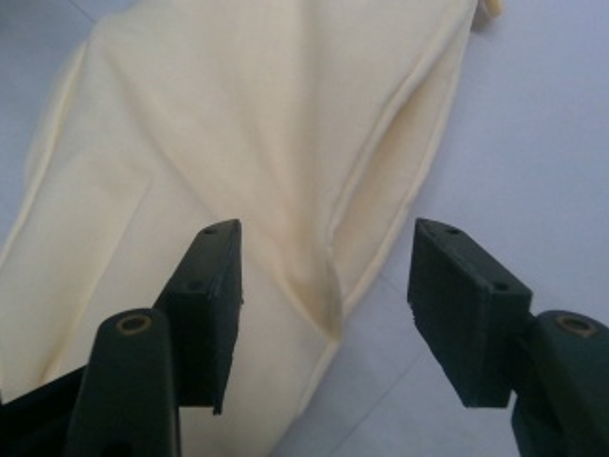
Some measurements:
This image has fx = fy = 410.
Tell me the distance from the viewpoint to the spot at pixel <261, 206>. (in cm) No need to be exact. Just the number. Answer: 17
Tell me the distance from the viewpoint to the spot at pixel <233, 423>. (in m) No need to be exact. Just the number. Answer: 0.13
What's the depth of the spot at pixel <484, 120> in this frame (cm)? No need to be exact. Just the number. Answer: 20
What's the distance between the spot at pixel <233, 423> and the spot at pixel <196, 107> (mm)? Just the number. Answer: 129
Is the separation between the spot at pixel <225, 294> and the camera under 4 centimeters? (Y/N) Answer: N
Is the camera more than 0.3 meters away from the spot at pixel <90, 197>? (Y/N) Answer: N
